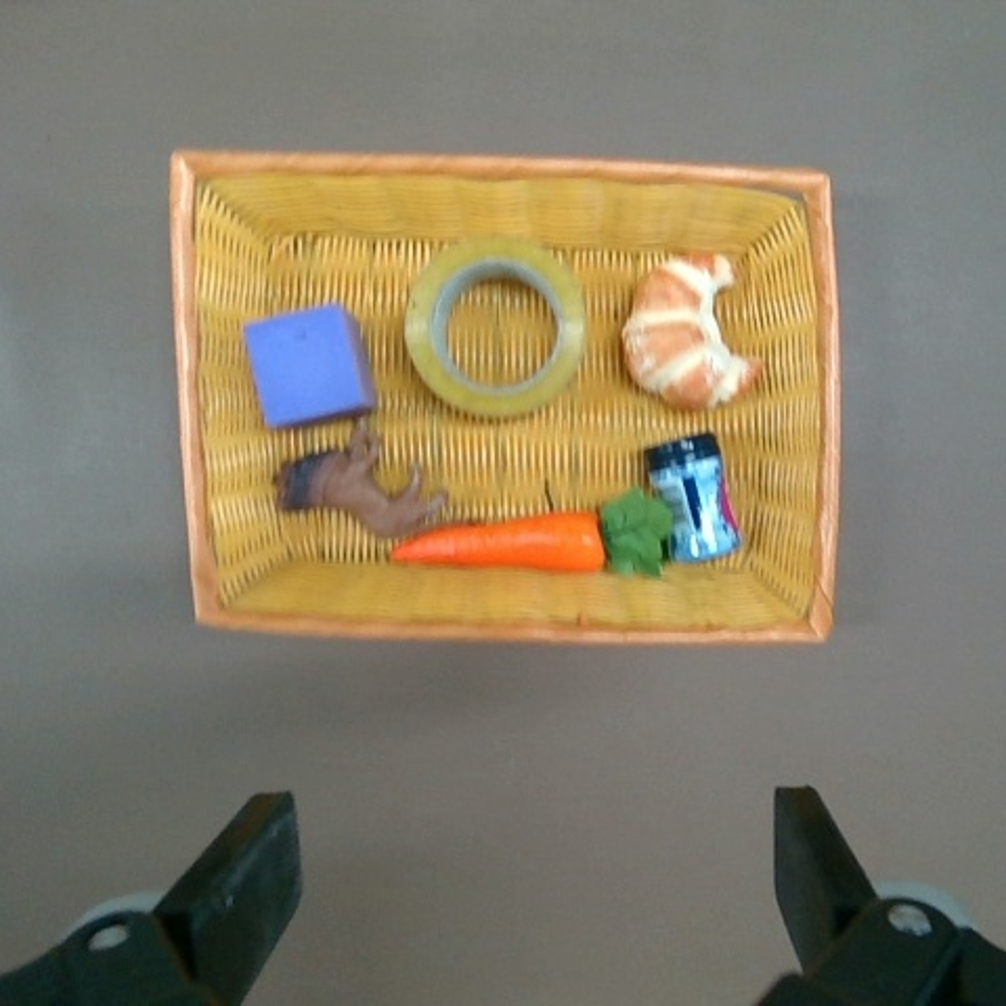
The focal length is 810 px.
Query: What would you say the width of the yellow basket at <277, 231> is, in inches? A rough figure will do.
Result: 15in
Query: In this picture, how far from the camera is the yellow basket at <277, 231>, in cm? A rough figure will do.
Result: 53cm
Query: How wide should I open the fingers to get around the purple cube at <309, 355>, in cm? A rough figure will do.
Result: 7cm
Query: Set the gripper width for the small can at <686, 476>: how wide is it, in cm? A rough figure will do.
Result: 4cm
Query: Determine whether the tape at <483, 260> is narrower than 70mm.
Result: No
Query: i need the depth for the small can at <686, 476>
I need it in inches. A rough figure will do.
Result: 20in
